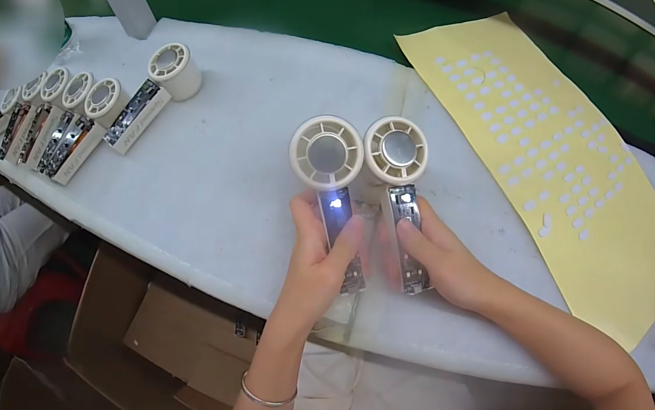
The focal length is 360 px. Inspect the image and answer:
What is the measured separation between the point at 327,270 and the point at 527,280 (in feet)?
0.72

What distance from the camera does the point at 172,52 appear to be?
0.37m

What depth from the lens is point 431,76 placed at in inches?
16.34

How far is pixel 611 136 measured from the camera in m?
0.38

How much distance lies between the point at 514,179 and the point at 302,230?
0.803 ft

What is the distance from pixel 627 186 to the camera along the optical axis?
351 millimetres

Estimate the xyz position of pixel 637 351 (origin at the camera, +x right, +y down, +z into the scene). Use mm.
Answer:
(377, 188, 284)

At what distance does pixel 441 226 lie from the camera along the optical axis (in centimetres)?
29.4

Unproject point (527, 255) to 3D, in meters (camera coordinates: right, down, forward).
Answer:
(0.211, 0.056, 0.335)

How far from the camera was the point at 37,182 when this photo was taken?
38.5cm

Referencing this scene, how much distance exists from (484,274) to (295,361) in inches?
7.09

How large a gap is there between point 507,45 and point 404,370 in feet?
1.69

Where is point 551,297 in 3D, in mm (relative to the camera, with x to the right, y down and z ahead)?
(239, 102, 320)

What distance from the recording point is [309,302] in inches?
10.82

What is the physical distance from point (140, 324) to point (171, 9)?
0.99 m

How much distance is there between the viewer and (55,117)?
38.7 cm

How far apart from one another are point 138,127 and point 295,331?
29.8cm

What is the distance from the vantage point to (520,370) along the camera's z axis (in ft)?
0.96
